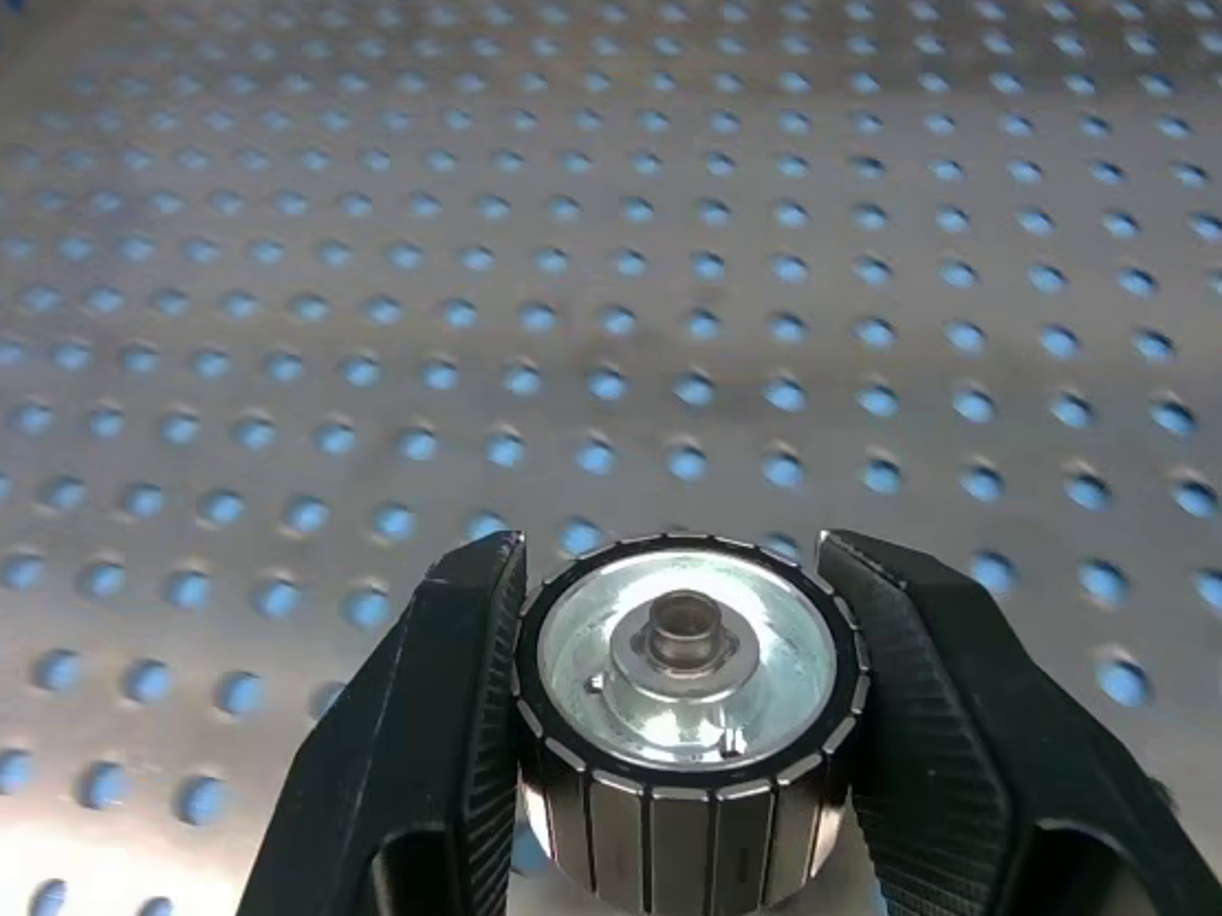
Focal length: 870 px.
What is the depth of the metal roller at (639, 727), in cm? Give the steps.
Actual size ~ 3.0 cm
Endpoints: (522, 727), (855, 727)
Size in pixels = 855 - 522 = 333 px
Depth = focal length * actual size / size in pixels = 870 * 3.0 / 333 = 7.8 cm
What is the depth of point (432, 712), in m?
0.07
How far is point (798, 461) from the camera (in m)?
0.15
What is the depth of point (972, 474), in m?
0.15
